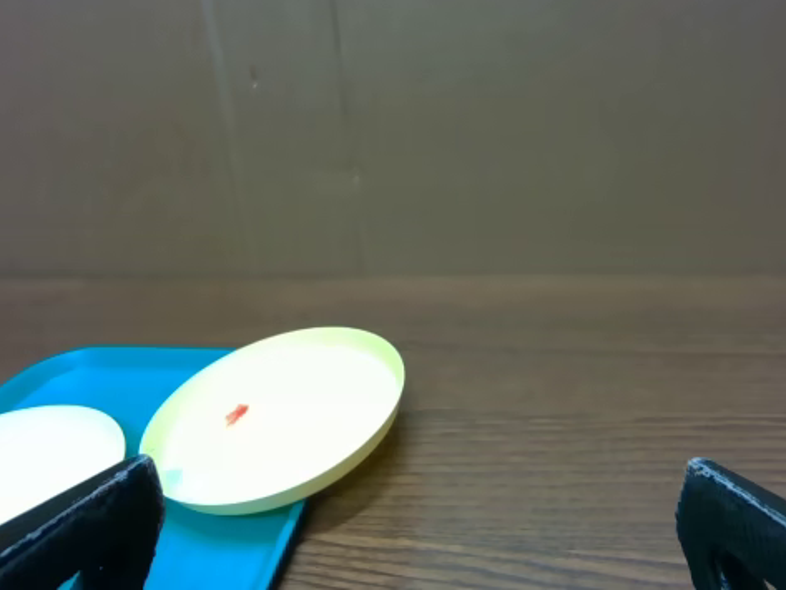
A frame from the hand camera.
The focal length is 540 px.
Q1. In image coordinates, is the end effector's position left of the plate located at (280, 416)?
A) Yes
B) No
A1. B

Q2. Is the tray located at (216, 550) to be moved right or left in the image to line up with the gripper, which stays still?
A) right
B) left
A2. A

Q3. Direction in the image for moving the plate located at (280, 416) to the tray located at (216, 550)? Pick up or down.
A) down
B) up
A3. A

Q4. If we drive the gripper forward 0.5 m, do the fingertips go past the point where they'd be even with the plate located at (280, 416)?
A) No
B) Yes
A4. B

